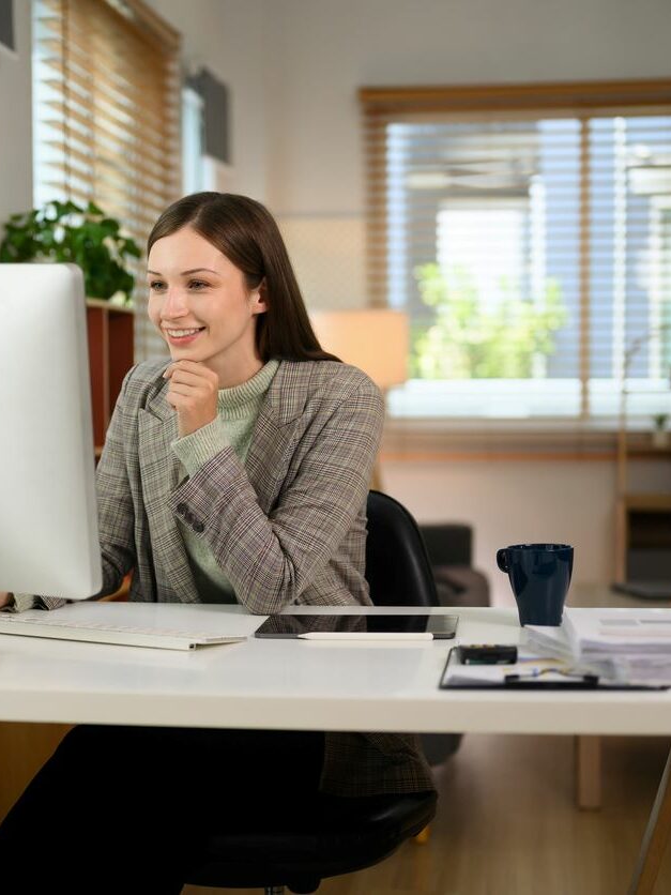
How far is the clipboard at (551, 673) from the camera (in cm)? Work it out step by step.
Edges: (440, 687), (665, 687)
True size ≈ 20.4 cm
Size in the image = 665 − 440 = 225 px
Focal length ≈ 1380 px
Distance = focal length × true size ÷ size in the image = 1380 × 20.4 ÷ 225 = 125.1 cm
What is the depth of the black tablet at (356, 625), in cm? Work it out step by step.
Edges: (259, 626), (457, 626)
True size ≈ 22.0 cm
Size in the image = 457 − 259 = 198 px
Distance = focal length × true size ÷ size in the image = 1380 × 22.0 ÷ 198 = 153.3 cm
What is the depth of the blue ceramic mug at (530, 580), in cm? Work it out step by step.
Edges: (534, 543), (534, 626)
True size ≈ 9.1 cm
Size in the image = 626 − 543 = 83 px
Distance = focal length × true size ÷ size in the image = 1380 × 9.1 ÷ 83 = 151.3 cm
